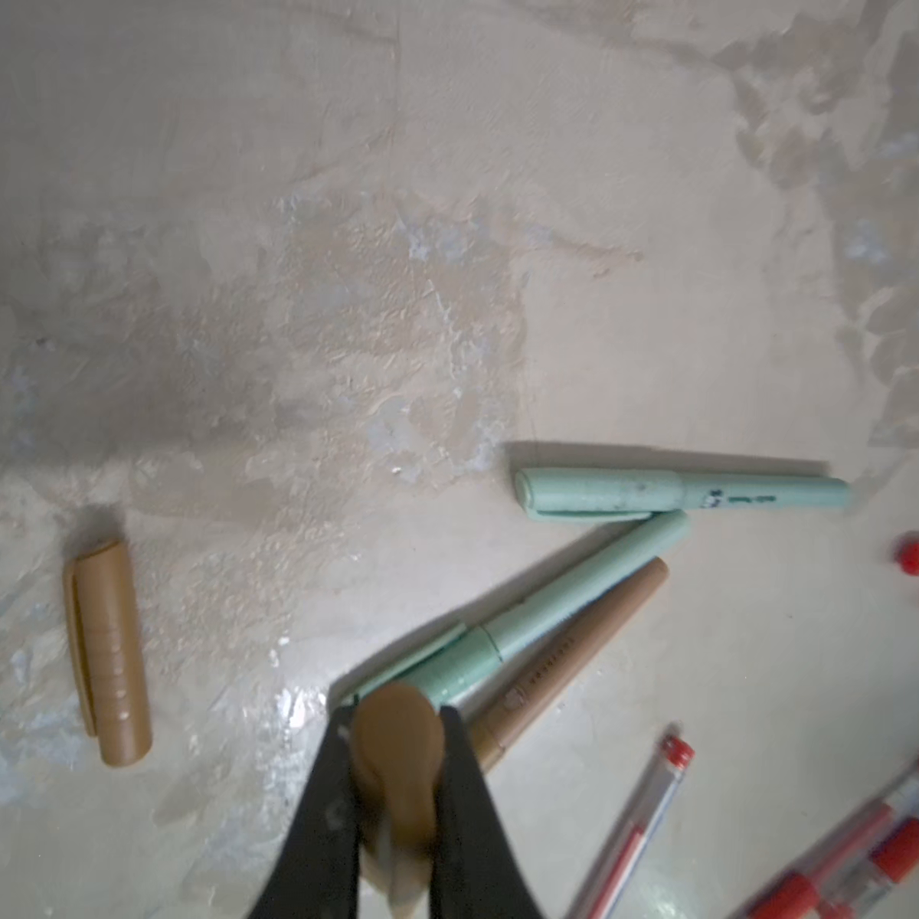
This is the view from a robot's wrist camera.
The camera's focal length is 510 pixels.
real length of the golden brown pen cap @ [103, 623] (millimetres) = 57
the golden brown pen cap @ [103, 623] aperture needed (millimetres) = 19
